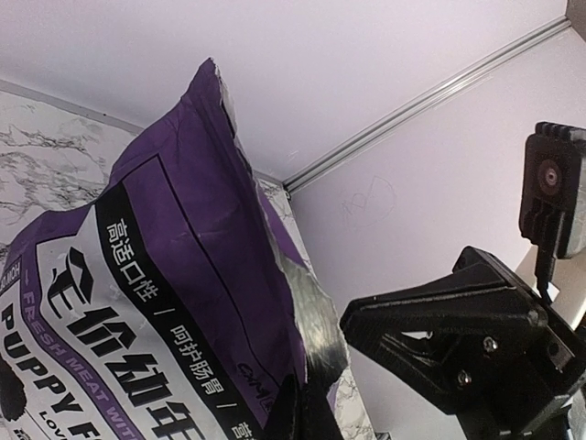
**Question:** Looking at this photo, what's the depth of the spot at pixel column 238, row 327? Round it.
**Answer:** 10 centimetres

**Question:** Which one is closer up, the spot at pixel column 358, row 23 or the spot at pixel column 316, row 176?
**Answer:** The spot at pixel column 358, row 23

**Question:** From where this photo was taken, how far away is the spot at pixel column 393, row 128? Round it.
**Answer:** 75 centimetres

